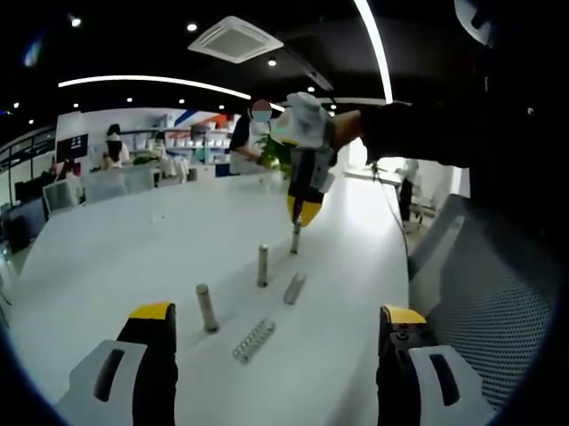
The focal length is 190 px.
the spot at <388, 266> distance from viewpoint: 29.6 centimetres
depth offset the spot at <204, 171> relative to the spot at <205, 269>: 270.6 centimetres
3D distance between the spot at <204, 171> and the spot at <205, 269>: 309.8 centimetres
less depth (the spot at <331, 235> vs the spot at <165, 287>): the spot at <165, 287>
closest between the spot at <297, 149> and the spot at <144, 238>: the spot at <297, 149>
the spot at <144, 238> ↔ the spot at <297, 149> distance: 37.0 centimetres
